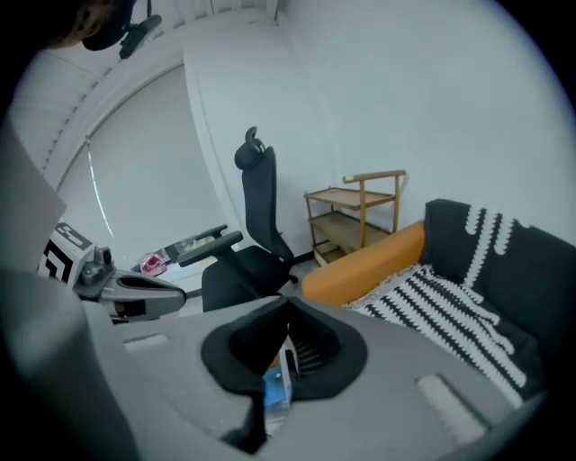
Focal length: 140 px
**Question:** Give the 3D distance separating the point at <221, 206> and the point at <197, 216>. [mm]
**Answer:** 309

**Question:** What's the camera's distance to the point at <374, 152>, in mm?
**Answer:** 638

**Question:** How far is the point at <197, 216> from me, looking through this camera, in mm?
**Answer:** 1194

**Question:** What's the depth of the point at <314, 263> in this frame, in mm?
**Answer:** 1260

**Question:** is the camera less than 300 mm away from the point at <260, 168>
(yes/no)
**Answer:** No

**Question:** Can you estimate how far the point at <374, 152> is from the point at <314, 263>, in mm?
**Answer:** 1006

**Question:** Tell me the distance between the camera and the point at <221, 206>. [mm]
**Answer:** 1150

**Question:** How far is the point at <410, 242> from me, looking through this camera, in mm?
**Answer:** 429

